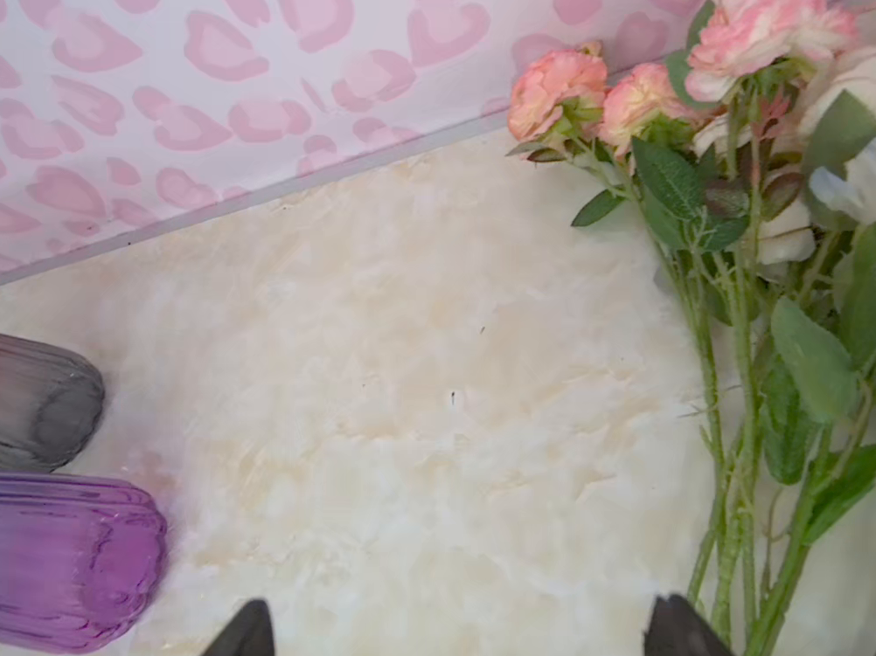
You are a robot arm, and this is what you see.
If the vase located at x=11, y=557 is dragged toward the pink rose located at x=775, y=18, which side of the vase leads, right or left?
right
Suppose another picture is butted against this photo's left edge. Is the vase nearer that shared border than the opposite edge?
yes
Which way does the pink rose located at x=775, y=18 travel if it's shoved inward, toward the photo's middle, left or right?
left
